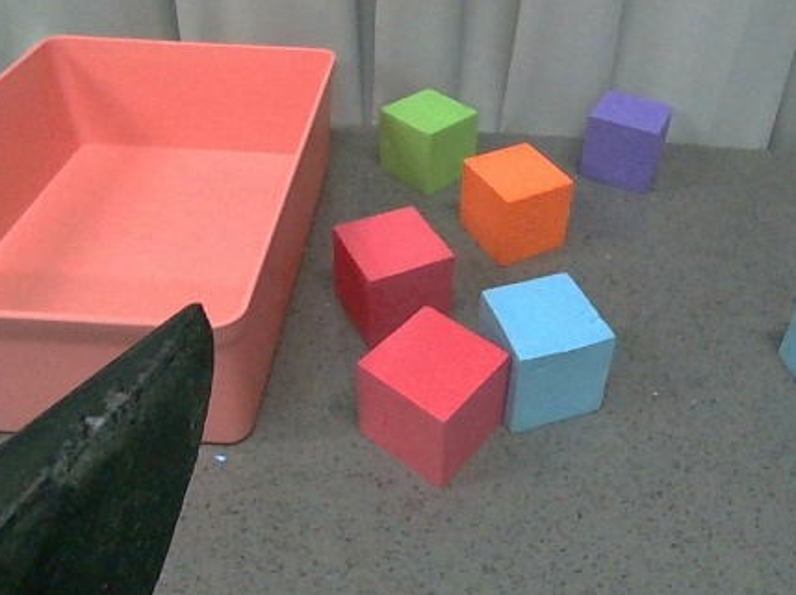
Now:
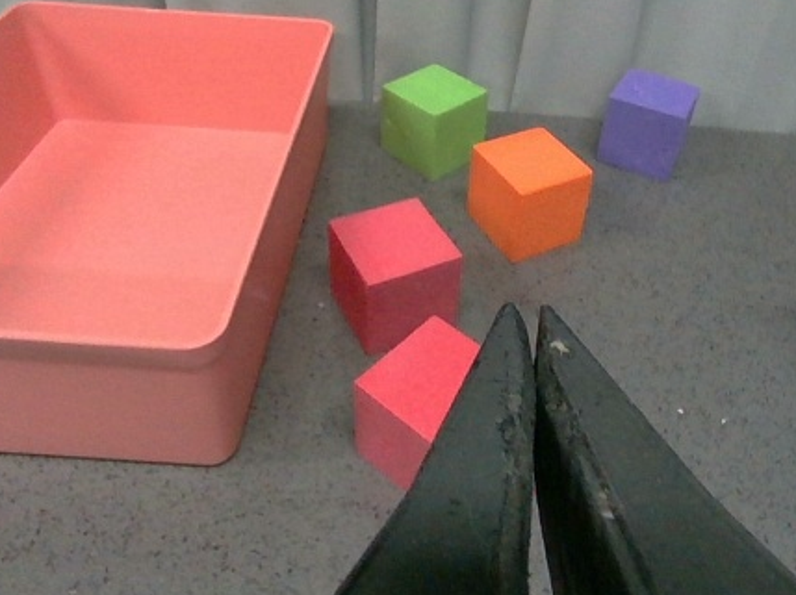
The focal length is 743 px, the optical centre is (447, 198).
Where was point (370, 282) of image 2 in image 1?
[371, 278]
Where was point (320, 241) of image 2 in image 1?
[324, 249]
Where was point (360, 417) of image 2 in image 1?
[364, 397]
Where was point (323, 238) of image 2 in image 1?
[328, 245]
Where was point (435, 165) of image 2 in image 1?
[429, 181]
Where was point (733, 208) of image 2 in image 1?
[706, 216]
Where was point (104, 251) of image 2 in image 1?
[127, 260]
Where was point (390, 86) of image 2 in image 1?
[388, 108]
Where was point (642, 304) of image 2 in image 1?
[621, 302]
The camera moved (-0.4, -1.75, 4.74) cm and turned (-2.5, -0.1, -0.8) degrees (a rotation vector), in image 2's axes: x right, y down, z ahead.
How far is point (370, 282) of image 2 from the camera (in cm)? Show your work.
Match in image 1: (371, 278)
Lens distortion: small
With the camera's turn undone = (371, 278) rotated by (2.5, 0.1, 0.8) degrees = (372, 244)
Disparity in y = 244 - 282 = -38 px
Pixels from centre = 244 - 198 = 46 px
Depth = (focal length * move down - pixels from centre * move ahead) / disparity = (743 * (-1.75) - 46 * 4.74) / (-38) = (-1300.25 - 218.04) / (-38) = -1518.29 / (-38) = 40.0 cm
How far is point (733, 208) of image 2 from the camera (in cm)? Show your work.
Match in image 1: (706, 216)
Lens distortion: small
With the camera's turn undone = (706, 216) rotated by (2.5, 0.1, 0.8) degrees = (707, 187)
Disparity in x = 707 - 733 = -26 px
Pixels from centre = 707 - 447 = 260 px
Depth = (focal length * move right - pixels from centre * move ahead) / disparity = (743 * (-0.4) - 260 * 4.74) / (-26) = (-297.2 - 1232.4) / (-26) = -1529.6 / (-26) = 58.8 cm
